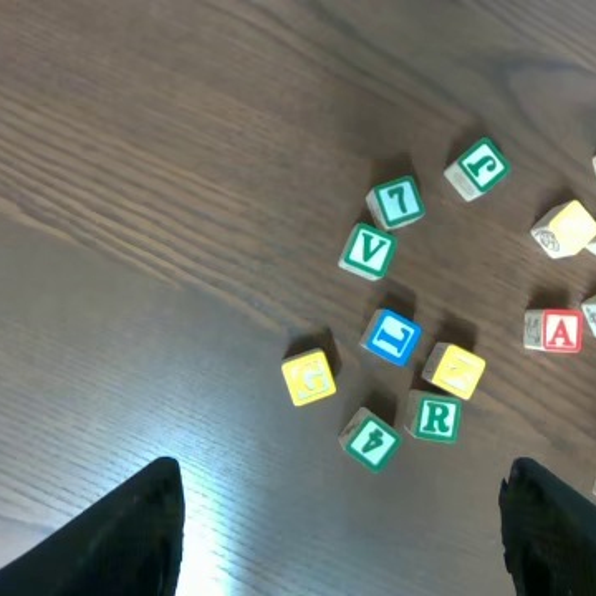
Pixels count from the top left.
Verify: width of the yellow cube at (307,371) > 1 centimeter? yep
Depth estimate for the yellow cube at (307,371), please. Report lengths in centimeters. Its depth is about 36.2 centimeters.
